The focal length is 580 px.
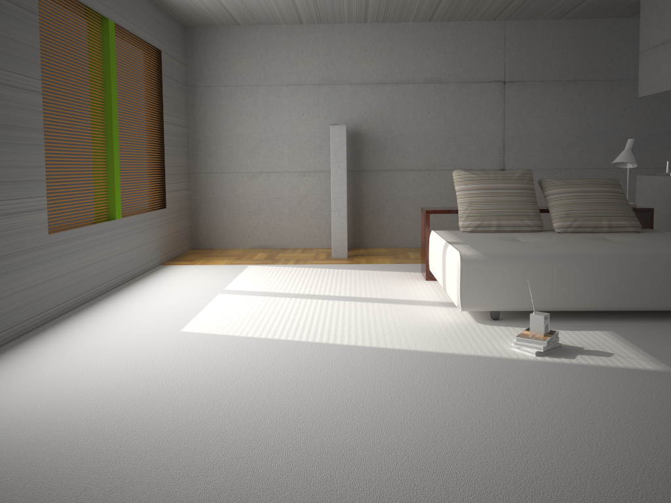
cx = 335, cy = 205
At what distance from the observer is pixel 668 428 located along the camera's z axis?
2538mm

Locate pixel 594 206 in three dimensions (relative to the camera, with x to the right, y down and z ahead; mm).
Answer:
(2417, 14, 5402)

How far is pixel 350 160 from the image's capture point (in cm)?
818

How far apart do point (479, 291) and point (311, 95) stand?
4.68 metres

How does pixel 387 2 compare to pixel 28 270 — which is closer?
pixel 28 270

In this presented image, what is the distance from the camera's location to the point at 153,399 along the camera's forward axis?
2.92 meters

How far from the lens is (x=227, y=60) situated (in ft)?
26.7

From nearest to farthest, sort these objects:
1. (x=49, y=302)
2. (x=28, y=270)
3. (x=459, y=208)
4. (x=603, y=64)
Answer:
(x=28, y=270) < (x=49, y=302) < (x=459, y=208) < (x=603, y=64)

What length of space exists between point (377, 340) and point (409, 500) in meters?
1.85

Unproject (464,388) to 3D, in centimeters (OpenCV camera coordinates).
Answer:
(67, 96, 302)

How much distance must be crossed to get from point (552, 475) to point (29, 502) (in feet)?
6.21

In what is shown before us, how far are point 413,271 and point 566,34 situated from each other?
418cm

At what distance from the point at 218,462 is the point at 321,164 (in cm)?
612

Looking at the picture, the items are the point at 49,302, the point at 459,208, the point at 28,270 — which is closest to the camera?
the point at 28,270

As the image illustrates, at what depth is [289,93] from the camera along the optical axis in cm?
814

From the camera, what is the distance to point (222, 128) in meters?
8.20

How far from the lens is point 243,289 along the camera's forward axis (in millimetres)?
5514

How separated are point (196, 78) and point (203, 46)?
0.46 m

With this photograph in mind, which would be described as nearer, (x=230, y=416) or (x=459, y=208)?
(x=230, y=416)

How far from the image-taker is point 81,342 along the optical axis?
3887 millimetres

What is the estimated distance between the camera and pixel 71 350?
12.2ft

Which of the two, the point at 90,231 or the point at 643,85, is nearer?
the point at 90,231

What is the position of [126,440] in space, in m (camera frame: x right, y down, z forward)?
(-0.90, 1.01, 2.49)
